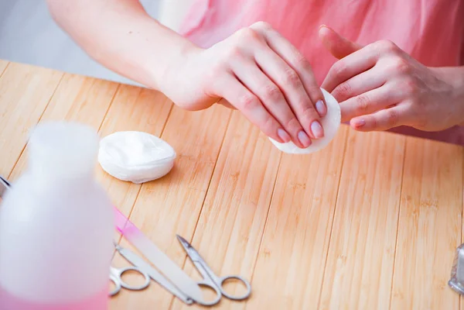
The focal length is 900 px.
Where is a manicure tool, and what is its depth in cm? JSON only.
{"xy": [158, 258], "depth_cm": 80.1}
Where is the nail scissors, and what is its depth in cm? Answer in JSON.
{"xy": [212, 277], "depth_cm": 79.5}
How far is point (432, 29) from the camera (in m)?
1.11
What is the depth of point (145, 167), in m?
0.86
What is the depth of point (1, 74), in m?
0.95
